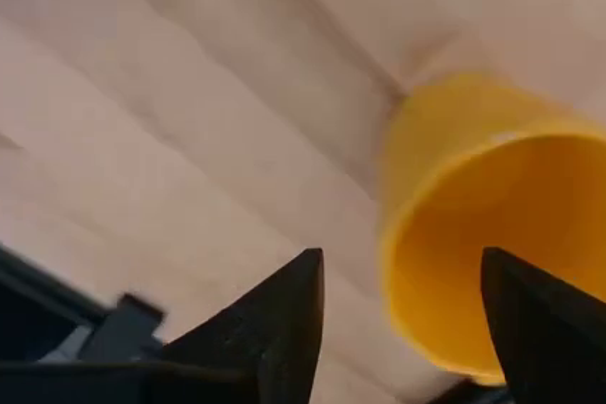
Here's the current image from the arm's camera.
In gripper coordinates, the vertical delta from the gripper's pointing axis to the light wooden board seen at (166, 69) is 3 cm up.
Relative to the end effector, the light wooden board seen at (166, 69) falls on the left.
The forward offset of the light wooden board seen at (166, 69) from the gripper's fingertips along the tool axis is 10 cm.
